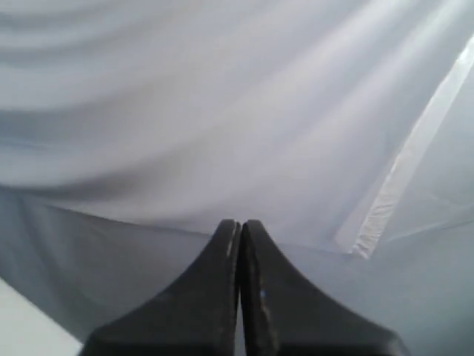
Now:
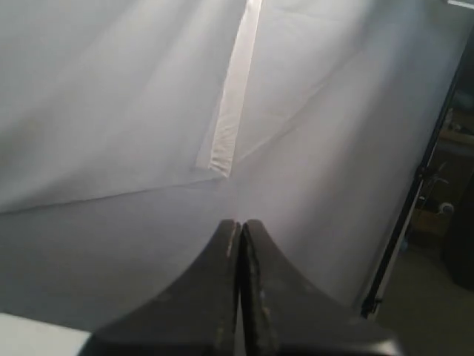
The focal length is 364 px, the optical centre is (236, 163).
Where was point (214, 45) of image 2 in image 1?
[389, 111]
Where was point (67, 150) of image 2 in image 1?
[205, 187]
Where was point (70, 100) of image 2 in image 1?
[218, 142]
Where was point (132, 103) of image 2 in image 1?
[278, 156]
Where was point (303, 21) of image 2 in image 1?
out of view
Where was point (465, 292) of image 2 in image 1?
out of view
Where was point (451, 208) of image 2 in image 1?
out of view
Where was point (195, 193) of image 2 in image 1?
[325, 261]
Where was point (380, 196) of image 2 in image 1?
out of view
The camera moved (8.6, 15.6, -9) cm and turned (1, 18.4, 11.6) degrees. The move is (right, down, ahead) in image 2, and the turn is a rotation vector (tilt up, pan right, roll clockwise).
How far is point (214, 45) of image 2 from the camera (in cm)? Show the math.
Same point in image 1: (389, 111)
Lens distortion: small
Without the rotation = (389, 111) rotated by (-1, -18.4, -11.6) degrees = (253, 105)
Disparity in y = 105 - 45 = 60 px
Pixels from centre = 105 - 163 = -58 px
Depth = (focal length * move down - pixels from centre * move ahead) / disparity = (364 * 15.6 - (-58) * (-9)) / 60 = (5678.4 - 522) / 60 = 5156.4 / 60 = 85.9 cm
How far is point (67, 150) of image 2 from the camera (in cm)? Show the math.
Same point in image 1: (205, 187)
Lens distortion: small
Without the rotation = (205, 187) rotated by (-1, -18.4, -11.6) degrees = (87, 214)
Disparity in y = 214 - 150 = 64 px
Pixels from centre = 214 - 163 = 51 px
Depth = (focal length * move down - pixels from centre * move ahead) / disparity = (364 * 15.6 - 51 * (-9)) / 64 = (5678.4 - (-459)) / 64 = 6137.4 / 64 = 95.9 cm
